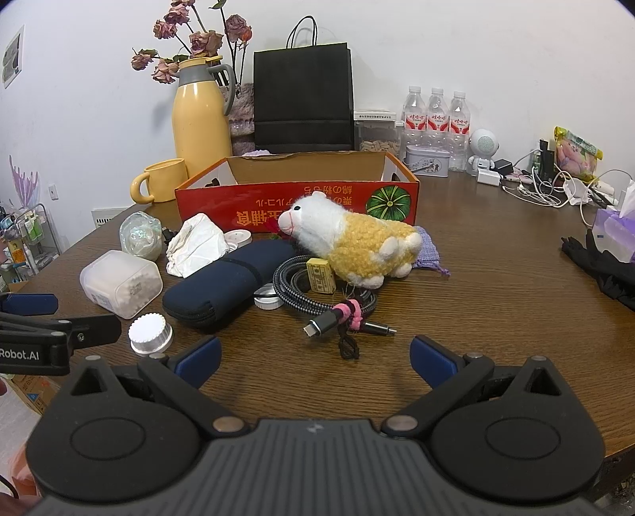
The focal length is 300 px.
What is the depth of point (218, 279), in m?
0.240
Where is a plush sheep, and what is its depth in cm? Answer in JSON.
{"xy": [357, 250], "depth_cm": 23.2}
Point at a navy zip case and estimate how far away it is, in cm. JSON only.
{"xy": [230, 285], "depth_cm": 23.3}
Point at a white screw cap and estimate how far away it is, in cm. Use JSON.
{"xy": [150, 333], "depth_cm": 20.9}
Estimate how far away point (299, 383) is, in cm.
19.0
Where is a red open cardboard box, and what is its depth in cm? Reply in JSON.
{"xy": [264, 196], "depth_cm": 36.0}
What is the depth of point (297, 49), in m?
0.585
